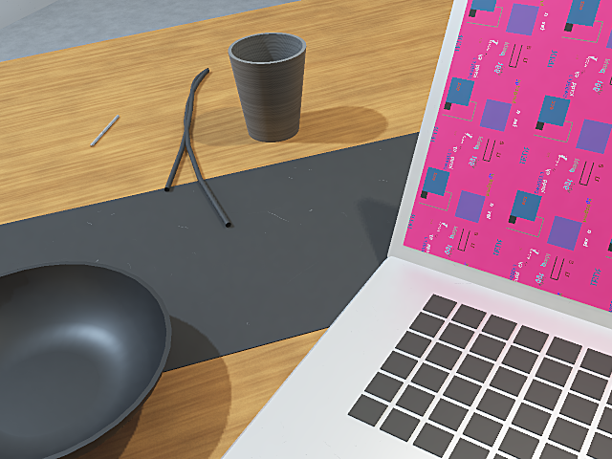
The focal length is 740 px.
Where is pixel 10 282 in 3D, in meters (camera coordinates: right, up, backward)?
(-0.191, -0.034, -0.467)

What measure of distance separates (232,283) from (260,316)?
40 millimetres

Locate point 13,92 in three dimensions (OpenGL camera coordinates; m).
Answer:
(-0.314, 0.148, -0.777)

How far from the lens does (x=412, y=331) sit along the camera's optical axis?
0.447 meters

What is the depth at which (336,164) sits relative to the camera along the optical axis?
626 millimetres

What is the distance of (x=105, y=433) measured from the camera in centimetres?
36.3

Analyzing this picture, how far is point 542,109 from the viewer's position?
45.4 cm

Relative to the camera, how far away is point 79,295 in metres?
0.473

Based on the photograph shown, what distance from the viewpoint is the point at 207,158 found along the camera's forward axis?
0.647 metres

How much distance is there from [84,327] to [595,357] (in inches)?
12.15

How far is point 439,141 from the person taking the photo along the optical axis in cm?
48.5

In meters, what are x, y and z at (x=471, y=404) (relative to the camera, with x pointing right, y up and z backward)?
(0.089, -0.094, -0.400)

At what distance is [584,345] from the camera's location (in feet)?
1.418

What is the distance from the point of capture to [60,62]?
83.5cm
